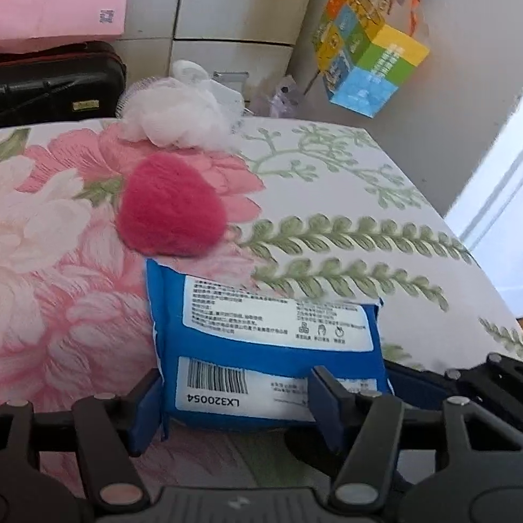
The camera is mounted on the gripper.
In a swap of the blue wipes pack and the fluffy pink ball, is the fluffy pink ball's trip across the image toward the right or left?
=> right
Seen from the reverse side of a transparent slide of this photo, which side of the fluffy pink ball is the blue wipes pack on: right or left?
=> left
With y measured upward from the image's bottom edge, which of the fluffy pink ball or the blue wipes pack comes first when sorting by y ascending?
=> the blue wipes pack
